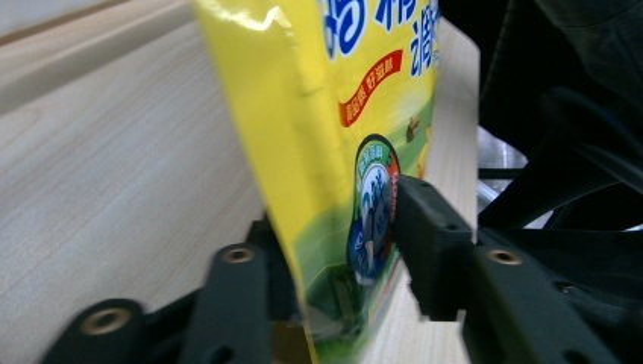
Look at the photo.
Depth to the point at x=187, y=229, please. Reply in plain English.
From the look of it, the point at x=187, y=229 is 0.140 meters from the camera.
is the point at x=560, y=134 closer than 0.8 meters to the camera
Answer yes or no.
yes
Does the camera see the point at x=426, y=282 at a greater distance than the point at x=59, y=188? Answer yes or no.
no
Looking at this photo, what's the depth of the point at x=367, y=276? Reply in plain English.
Looking through the camera, the point at x=367, y=276 is about 0.095 meters away.
Is the point at x=21, y=43 more remote from the camera than the point at x=354, y=243? Answer yes or no.
yes
Please estimate how far the point at x=367, y=276 lies from the point at x=21, y=43. Reply in plain English.
In the real scene, the point at x=367, y=276 and the point at x=21, y=43 are separated by 0.183 meters, point to point.
If you stretched a string from the point at x=187, y=229 straight to the point at x=560, y=134, how long would it be? Reply in plain English.
distance from the point at x=187, y=229 to the point at x=560, y=134 is roughly 0.379 meters
Estimate the distance that separates the point at x=354, y=243 and the point at x=59, y=188. Reply in plain English.
The distance of the point at x=354, y=243 from the point at x=59, y=188 is about 0.116 meters.
